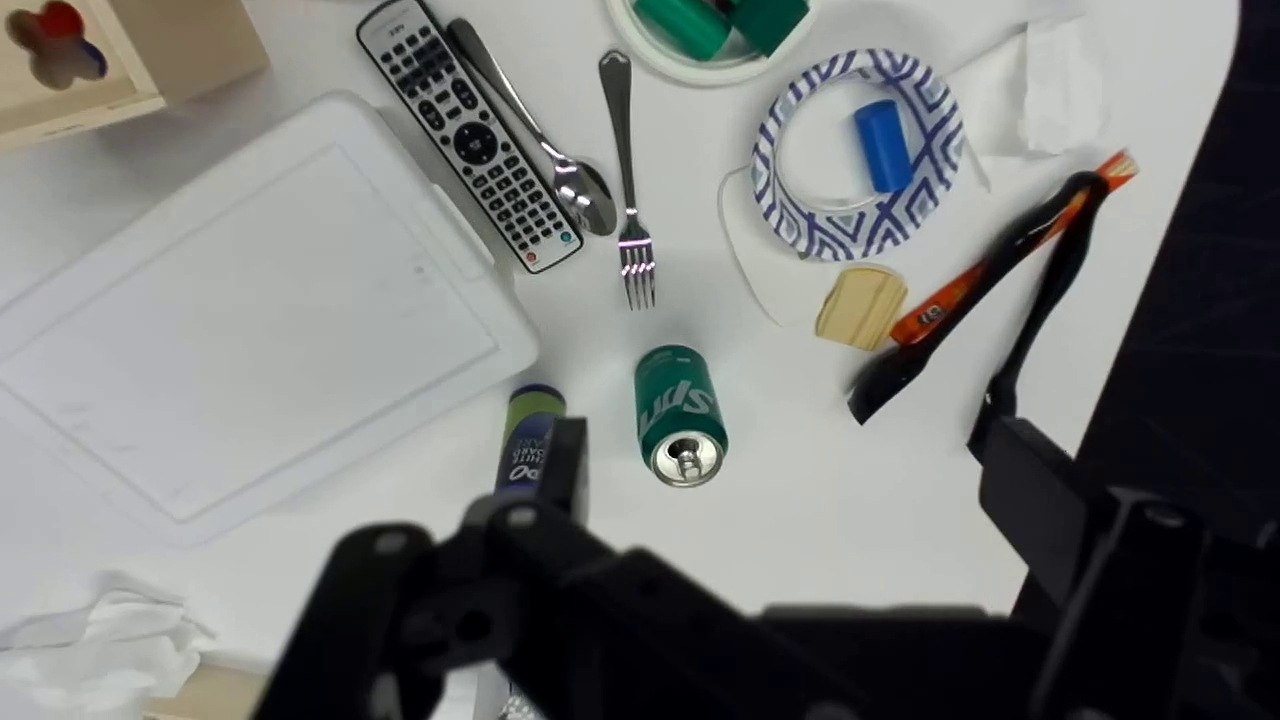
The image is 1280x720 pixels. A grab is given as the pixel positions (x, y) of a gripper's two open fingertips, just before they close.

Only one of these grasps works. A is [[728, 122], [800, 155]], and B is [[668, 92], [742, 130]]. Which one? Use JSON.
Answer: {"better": "A", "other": "misses"}

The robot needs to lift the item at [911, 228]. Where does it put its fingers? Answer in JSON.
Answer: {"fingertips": [[846, 159], [936, 55]]}

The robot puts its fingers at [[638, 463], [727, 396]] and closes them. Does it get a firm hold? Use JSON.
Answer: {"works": true}

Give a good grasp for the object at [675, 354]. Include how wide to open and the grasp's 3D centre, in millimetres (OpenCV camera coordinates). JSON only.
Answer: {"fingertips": [[626, 442], [735, 420]], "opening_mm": 84, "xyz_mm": [26, 52, 557]}

